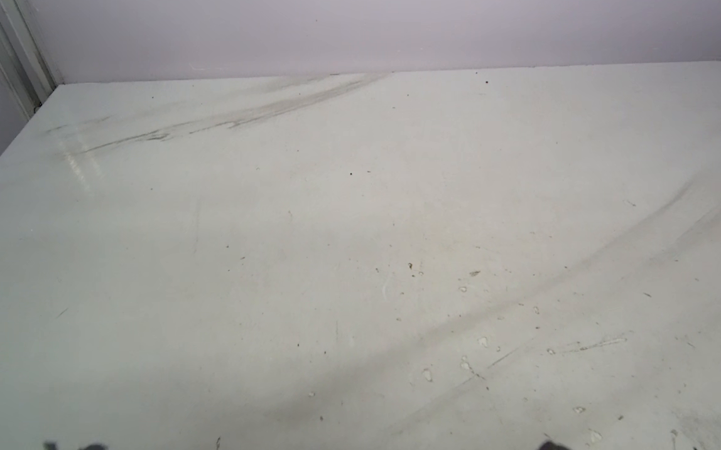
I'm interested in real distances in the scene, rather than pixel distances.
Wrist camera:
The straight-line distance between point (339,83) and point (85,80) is 25.1 centimetres.
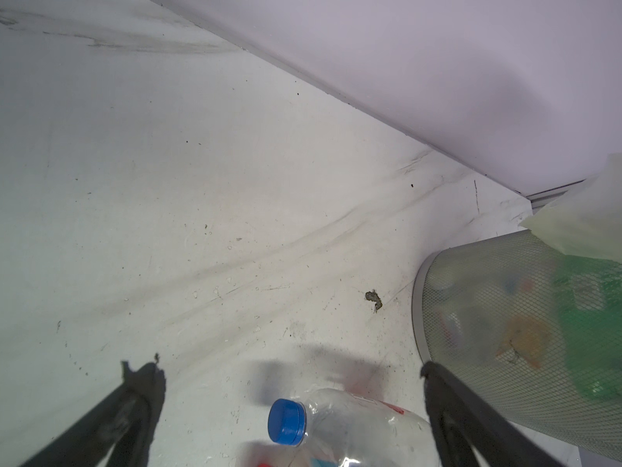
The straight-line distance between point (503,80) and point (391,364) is 41.6 centimetres.
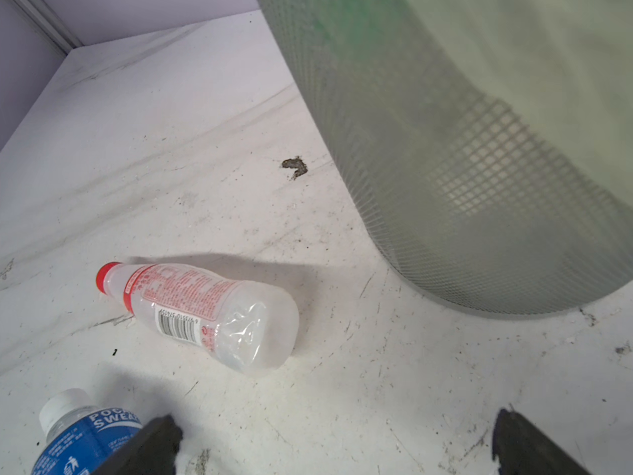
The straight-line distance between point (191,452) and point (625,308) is 30.3 centimetres.
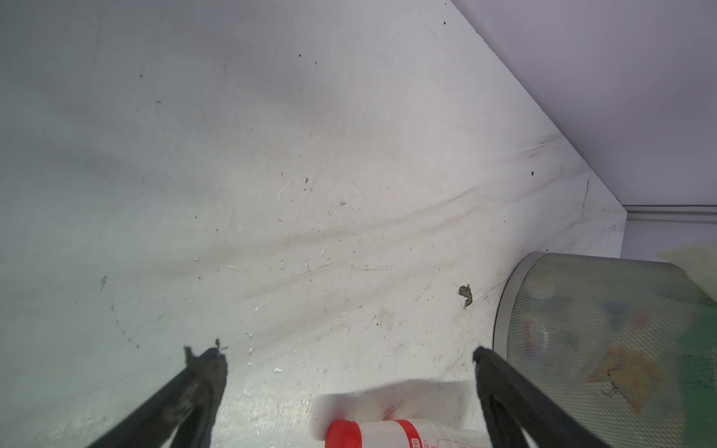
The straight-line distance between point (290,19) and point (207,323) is 20.0 centimetres.
